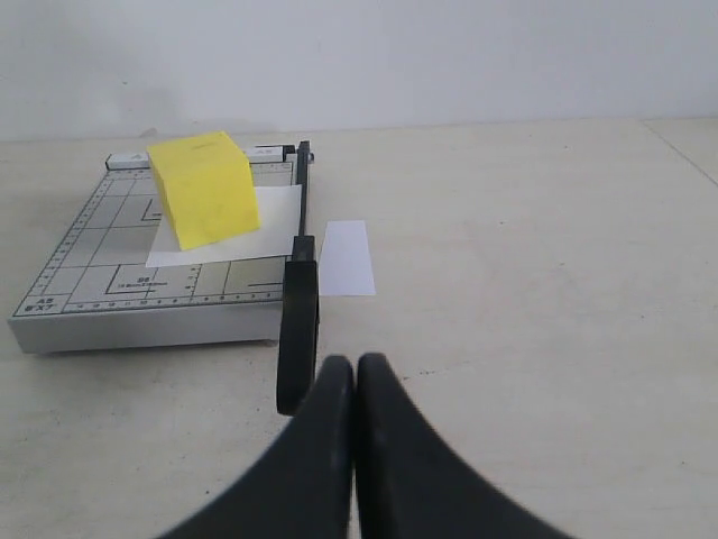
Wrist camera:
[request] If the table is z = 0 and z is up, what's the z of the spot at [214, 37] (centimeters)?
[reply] 11.2 cm
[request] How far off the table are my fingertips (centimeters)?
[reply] 17.8 cm
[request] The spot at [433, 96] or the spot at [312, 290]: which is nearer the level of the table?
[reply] The spot at [433, 96]
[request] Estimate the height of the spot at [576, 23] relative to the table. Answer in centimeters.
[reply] 11.3 cm
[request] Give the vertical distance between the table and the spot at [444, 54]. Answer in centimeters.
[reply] 8.6 cm
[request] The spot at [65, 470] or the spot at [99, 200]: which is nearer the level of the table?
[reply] The spot at [65, 470]
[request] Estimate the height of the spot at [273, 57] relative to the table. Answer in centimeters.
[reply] 8.9 cm
